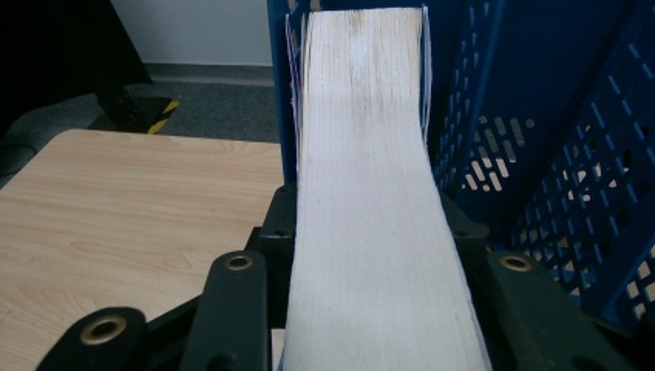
Q: The point at column 487, row 116 and the point at column 138, row 88: distance (centimetres)? Just the number.
A: 180.5
Q: The point at column 98, row 197 and the point at column 61, row 333: distance (centimetres)? Just the number.
A: 16.8
Q: The point at column 87, row 54 and the point at column 476, row 54: distance (centimetres)? Just the number.
A: 148.0
Q: Let me know the depth of the point at column 138, row 88. I need it in centimetres. Just the number.
A: 165.0
Q: Which lies at a shorter distance from the camera: the point at column 19, row 195 or the point at column 61, row 333?
A: point at column 61, row 333
Q: From the camera's point of view, is the point at column 87, row 54 or the point at column 98, row 197 farther away?
A: point at column 87, row 54
